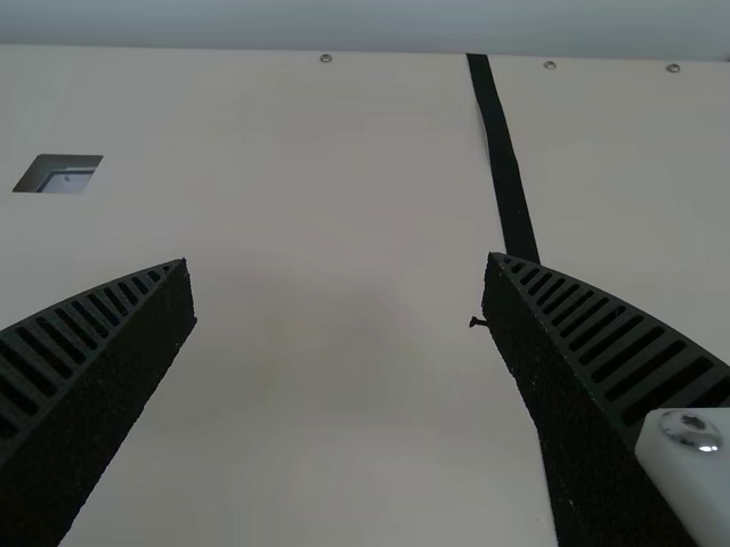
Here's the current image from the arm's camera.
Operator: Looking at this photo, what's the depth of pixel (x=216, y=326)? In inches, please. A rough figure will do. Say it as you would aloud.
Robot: twelve inches
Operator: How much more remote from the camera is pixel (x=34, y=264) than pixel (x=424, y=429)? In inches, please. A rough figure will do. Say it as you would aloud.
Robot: three inches
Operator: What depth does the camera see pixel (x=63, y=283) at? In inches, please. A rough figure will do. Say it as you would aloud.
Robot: thirteen inches
